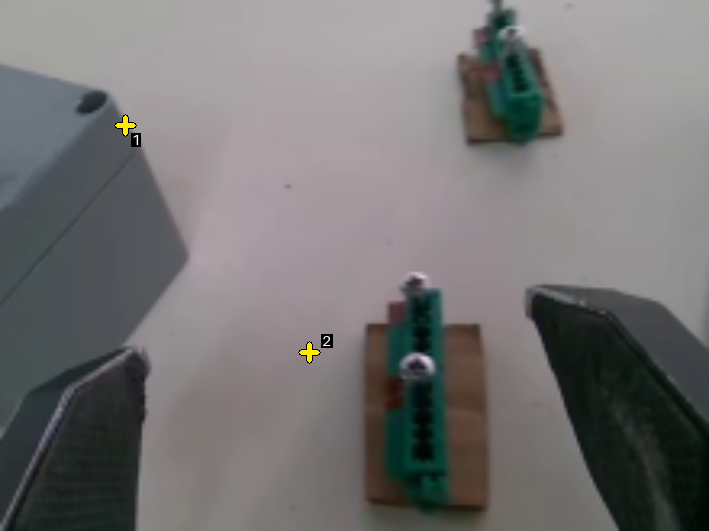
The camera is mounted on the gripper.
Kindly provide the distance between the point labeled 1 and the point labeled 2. 6.3cm
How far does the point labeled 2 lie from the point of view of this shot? 14.0cm
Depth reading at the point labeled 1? 13.3cm
